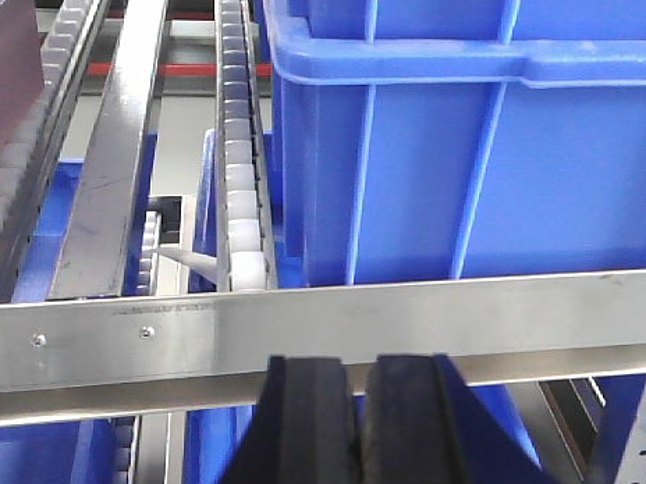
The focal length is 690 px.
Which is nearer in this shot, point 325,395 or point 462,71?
point 325,395

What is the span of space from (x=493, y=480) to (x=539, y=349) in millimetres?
389

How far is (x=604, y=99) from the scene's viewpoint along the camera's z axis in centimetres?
36.0

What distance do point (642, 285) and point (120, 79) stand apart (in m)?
0.47

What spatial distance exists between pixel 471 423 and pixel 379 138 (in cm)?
28.3

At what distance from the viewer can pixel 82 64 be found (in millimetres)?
719

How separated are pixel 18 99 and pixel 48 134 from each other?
3.6cm

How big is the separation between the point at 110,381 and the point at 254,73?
1.270ft

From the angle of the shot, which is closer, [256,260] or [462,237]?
[462,237]

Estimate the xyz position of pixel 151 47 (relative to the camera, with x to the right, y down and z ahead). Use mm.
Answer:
(-167, -190, 678)

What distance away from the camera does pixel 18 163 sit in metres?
0.54

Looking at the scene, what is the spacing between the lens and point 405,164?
1.234ft

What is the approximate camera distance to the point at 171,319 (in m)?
0.40

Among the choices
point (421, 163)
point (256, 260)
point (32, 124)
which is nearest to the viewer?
point (421, 163)

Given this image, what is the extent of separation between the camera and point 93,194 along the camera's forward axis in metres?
0.49

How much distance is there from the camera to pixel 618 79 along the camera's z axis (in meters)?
0.34

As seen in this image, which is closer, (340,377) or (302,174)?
(340,377)

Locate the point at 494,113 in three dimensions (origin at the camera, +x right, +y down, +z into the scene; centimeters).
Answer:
(9.0, -6.7, 35.3)

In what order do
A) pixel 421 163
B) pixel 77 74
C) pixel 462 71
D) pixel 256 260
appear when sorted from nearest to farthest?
pixel 462 71, pixel 421 163, pixel 256 260, pixel 77 74

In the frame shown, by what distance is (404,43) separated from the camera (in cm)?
32.9

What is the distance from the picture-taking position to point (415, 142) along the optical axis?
36.6cm

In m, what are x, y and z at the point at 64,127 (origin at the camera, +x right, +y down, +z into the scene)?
(-0.227, -0.102, 0.621)

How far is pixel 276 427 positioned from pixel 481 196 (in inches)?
12.37
